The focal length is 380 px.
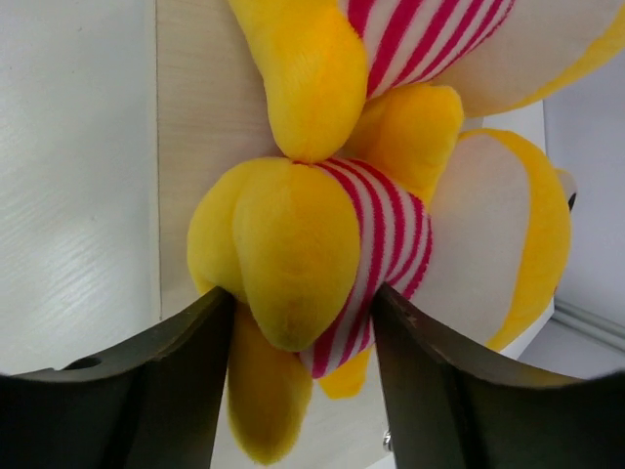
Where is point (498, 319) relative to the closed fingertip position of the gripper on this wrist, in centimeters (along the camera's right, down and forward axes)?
(8.0, 1.4, 0.7)

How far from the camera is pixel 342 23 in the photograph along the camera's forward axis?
10.2 cm

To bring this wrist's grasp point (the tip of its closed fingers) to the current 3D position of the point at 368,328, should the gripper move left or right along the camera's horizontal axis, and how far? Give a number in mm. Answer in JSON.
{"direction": "right", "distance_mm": 24}

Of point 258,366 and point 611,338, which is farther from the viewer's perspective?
point 611,338

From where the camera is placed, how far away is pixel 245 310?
12.4 cm

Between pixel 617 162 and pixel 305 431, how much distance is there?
1.406 feet

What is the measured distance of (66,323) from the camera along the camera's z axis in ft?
0.647

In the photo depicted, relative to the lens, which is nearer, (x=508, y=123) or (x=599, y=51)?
(x=599, y=51)

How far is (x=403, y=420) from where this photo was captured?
0.328ft

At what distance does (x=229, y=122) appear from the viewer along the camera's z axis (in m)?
0.150

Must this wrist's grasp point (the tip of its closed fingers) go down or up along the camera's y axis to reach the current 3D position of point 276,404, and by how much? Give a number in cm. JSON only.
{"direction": "down", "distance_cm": 3.2}

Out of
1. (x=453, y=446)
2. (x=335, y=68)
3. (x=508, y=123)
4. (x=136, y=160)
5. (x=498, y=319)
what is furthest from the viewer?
(x=508, y=123)

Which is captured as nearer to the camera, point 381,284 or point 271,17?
point 271,17

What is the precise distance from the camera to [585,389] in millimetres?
40

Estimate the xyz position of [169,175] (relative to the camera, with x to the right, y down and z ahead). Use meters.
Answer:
(-0.054, -0.023, 0.144)

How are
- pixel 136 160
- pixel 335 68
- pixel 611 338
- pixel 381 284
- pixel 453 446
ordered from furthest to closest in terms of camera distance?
pixel 611 338 → pixel 136 160 → pixel 381 284 → pixel 335 68 → pixel 453 446

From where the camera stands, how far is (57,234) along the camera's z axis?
7.16 inches

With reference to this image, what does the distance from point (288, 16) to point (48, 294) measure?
0.174 metres

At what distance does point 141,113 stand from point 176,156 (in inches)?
2.43

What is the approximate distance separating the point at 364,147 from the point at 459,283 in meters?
0.066

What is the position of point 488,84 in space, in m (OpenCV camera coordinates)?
(0.072, -0.063, 0.155)

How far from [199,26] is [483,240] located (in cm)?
13.1

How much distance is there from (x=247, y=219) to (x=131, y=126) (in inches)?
4.67

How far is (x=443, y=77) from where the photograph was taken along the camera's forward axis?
156 mm

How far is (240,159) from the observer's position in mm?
158

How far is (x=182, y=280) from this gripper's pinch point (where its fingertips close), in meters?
0.052

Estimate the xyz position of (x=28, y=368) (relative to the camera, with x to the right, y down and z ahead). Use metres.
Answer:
(-0.145, 0.067, 0.193)
